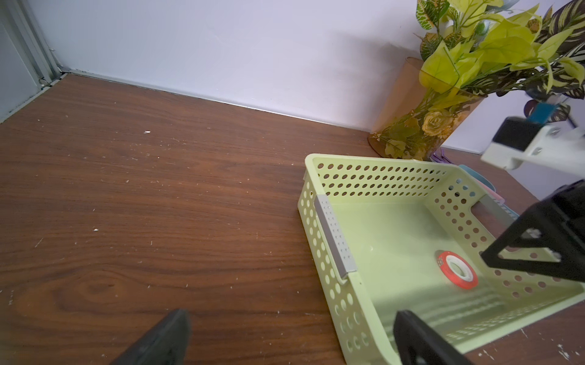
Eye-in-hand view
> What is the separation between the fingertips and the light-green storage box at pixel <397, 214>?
Roughly 32.0 cm.
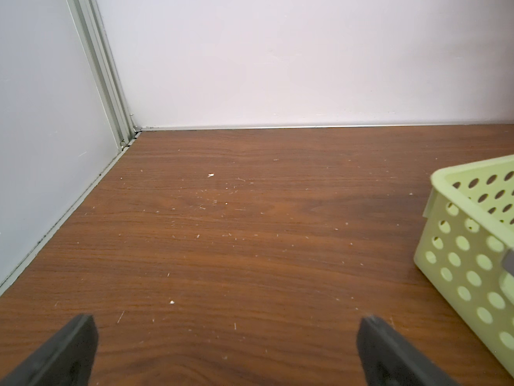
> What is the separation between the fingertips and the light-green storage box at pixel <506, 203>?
Roughly 25.4 cm.
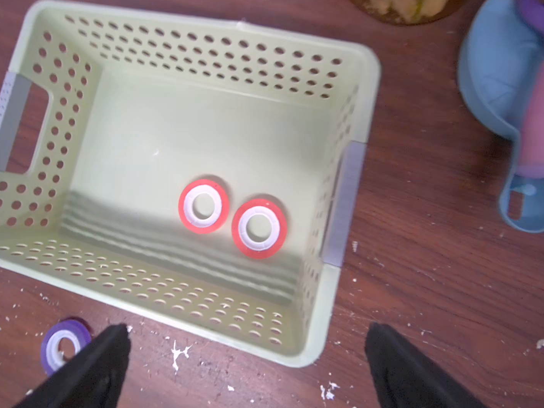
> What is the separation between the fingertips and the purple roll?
Roughly 26.6 cm.
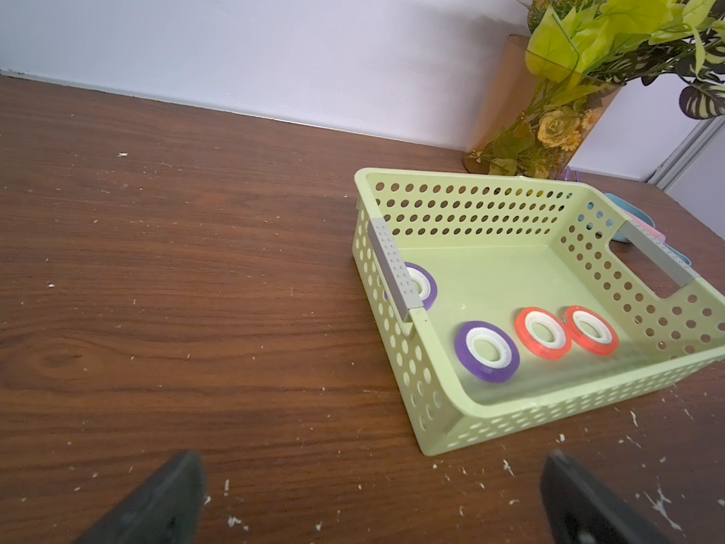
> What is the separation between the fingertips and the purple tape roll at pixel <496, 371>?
Roughly 20.6 cm.
